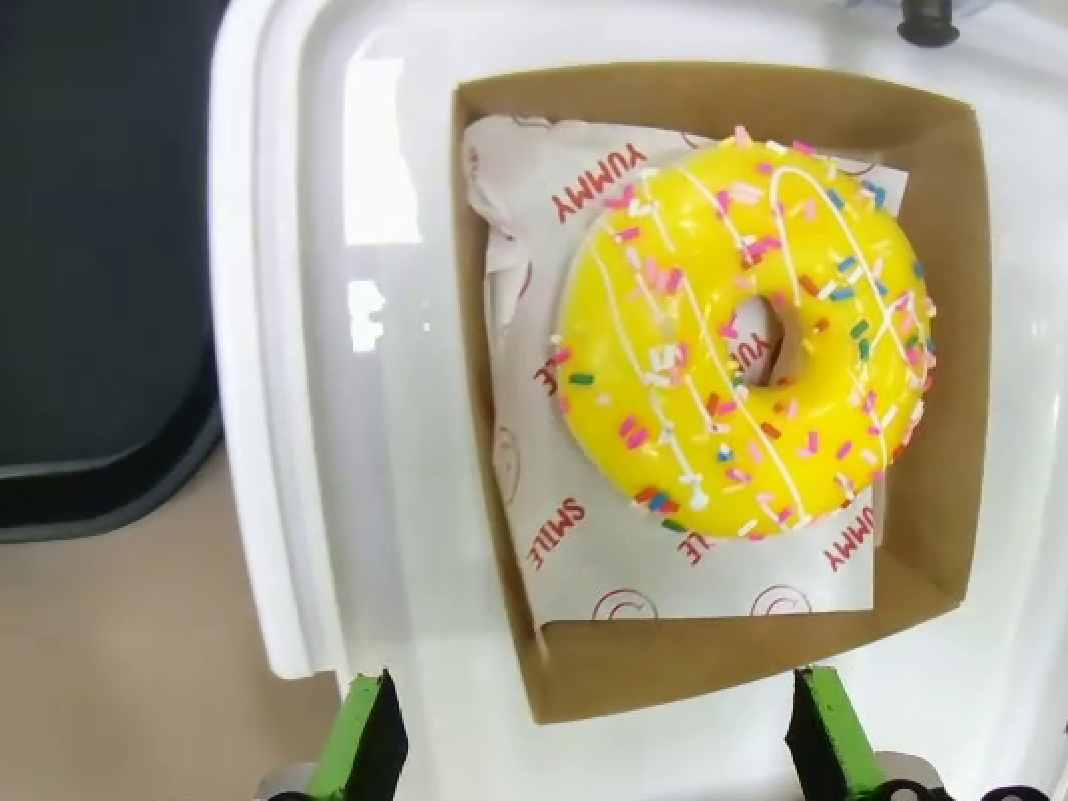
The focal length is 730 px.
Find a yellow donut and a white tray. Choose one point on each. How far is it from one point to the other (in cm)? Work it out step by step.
Yellow donut: pixel (725, 227), depth ~ 15.7 cm
White tray: pixel (342, 57), depth ~ 14.9 cm
Difference in the image plane ~ 10.2 cm
Depth difference = 15.7 - 14.9 = 0.8 cm
Total distance = sqrt(difference in the image plane**2 + depth difference**2) = sqrt(10.2**2 + 0.8**2) = 10.2 cm
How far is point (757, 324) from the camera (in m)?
0.182
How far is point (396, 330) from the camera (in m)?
0.172
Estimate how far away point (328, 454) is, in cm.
17.5
